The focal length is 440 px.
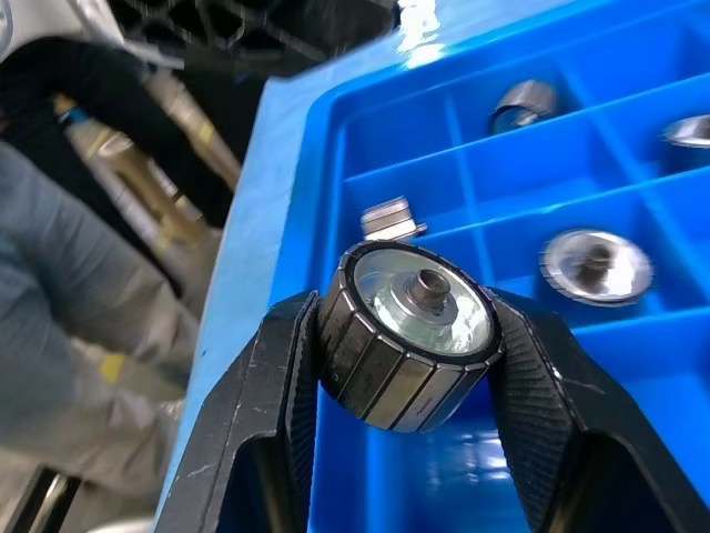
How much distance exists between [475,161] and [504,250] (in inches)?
1.84

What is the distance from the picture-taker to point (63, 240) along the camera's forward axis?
0.65m

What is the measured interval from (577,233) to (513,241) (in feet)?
0.07

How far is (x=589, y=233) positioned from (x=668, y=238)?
23mm

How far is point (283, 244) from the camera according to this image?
16.3cm

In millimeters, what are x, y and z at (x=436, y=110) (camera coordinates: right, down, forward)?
(44, -81, 220)

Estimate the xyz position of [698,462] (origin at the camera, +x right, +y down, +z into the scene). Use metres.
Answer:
(0.101, 0.056, 0.124)

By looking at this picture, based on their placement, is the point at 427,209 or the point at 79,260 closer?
the point at 427,209

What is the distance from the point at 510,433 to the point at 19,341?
655 millimetres

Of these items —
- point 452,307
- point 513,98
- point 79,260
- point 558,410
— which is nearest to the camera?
point 558,410

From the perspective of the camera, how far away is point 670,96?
0.17 meters

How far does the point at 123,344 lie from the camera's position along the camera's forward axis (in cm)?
81.3

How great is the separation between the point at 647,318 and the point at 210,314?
0.21 m

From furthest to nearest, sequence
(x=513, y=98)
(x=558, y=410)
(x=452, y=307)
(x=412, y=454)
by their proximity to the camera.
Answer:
1. (x=513, y=98)
2. (x=412, y=454)
3. (x=452, y=307)
4. (x=558, y=410)

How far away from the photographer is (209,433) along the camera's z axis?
0.199 feet

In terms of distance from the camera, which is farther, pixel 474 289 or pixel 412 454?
pixel 412 454

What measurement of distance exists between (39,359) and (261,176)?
1.534 ft

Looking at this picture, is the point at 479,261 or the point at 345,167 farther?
the point at 345,167

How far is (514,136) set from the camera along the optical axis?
0.598 feet

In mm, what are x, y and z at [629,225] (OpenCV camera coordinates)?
(102, -15, 155)

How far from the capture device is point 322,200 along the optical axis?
0.18 metres

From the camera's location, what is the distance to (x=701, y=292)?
0.12 metres

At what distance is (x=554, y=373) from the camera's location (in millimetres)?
66
